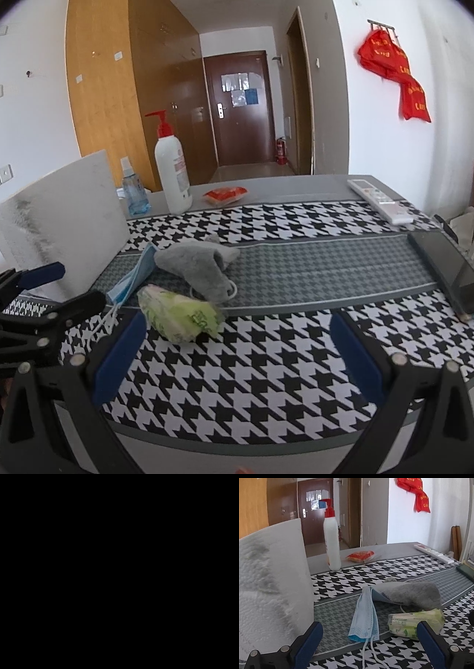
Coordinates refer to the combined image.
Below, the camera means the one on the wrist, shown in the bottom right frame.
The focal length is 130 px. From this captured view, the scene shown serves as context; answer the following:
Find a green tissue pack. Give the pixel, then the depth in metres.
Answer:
(413,622), 0.148 metres

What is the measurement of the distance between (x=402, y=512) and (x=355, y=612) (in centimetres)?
145.5

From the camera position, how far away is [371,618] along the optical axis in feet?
0.549

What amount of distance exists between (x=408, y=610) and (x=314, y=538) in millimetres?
3835

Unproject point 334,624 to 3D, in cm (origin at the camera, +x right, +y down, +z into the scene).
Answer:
(-3.7, 8.2, 19.0)

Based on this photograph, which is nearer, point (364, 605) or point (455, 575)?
point (364, 605)

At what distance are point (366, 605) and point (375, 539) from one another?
1606mm

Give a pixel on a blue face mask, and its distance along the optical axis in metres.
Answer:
[366,614], 0.175 metres

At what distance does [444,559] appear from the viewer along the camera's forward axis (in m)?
0.372

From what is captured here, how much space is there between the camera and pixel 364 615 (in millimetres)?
177

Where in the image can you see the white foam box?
[256,592]

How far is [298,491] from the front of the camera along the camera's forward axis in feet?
9.066

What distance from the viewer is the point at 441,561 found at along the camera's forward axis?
39.1 cm

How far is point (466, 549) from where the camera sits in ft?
3.336

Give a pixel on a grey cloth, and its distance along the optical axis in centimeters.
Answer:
(411, 594), 17.6 centimeters

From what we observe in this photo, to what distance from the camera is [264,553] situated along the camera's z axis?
0.238ft

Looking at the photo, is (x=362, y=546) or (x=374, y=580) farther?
(x=362, y=546)

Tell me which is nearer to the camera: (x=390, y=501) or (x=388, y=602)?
(x=388, y=602)

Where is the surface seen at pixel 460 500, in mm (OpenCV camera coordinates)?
(1823, -1444, 1419)

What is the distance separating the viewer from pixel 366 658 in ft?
0.445

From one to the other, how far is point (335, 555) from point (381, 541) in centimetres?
131.9
